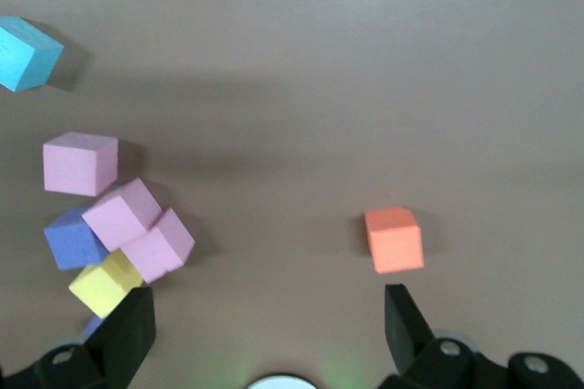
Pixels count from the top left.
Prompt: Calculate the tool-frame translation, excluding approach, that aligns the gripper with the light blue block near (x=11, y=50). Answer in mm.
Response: Shift 302 millimetres left and 136 millimetres up.

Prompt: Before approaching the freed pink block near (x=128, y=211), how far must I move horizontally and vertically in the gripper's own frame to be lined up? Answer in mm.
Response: The gripper should go 196 millimetres left and 57 millimetres down.

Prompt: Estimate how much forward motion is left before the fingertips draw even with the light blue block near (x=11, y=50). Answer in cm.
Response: Still 28.6 centimetres.

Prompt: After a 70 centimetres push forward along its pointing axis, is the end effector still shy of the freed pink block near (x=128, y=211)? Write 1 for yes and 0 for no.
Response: 0

